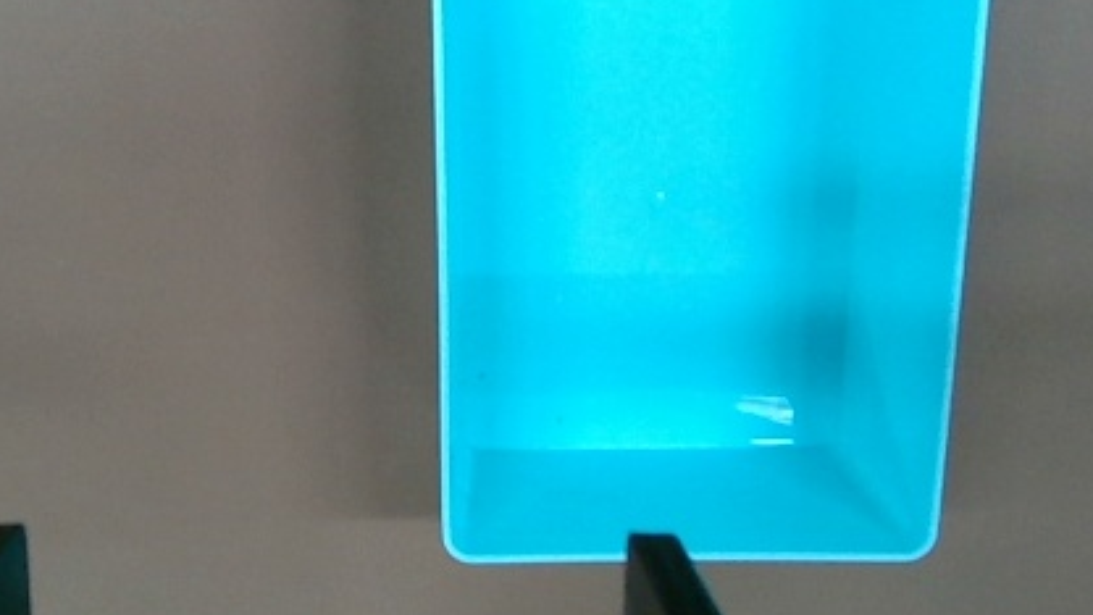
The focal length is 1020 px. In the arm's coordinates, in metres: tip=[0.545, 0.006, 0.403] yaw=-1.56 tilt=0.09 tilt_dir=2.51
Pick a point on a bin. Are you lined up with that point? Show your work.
Bin: at (949, 229)
Going straight down, the gripper lands at: (413, 162)
Gap right in the image ~ 0.242 m
Gap up in the image ~ -0.020 m
Image right, in the arm's axes = (cos(yaw), sin(yaw)) = (cos(-1.56), sin(-1.56)) = (0.011, -1.000)
Image up, in the arm's axes = (-sin(yaw), cos(yaw)) = (1.000, 0.011)
Move = gap right * image right + gap up * image up = 0.242 * (0.011, -1.000) + (-0.020) * (1.000, 0.011) = (-0.017, -0.242) m
New position = tip + move = (0.545, 0.006) + (-0.017, -0.242) = (0.528, -0.236) m
Length of the move = sqrt((-0.017)**2 + (-0.242)**2) = 0.243 m
Lined up (within 0.02 m)? 0.243 >= 0.02, so no
